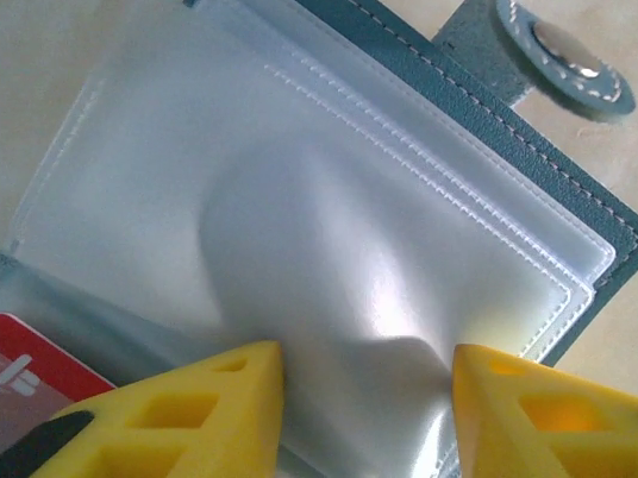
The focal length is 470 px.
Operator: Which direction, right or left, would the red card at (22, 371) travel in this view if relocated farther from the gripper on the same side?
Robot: left
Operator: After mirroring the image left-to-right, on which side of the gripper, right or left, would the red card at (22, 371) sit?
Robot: right
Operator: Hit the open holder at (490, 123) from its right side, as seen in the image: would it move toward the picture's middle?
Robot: yes
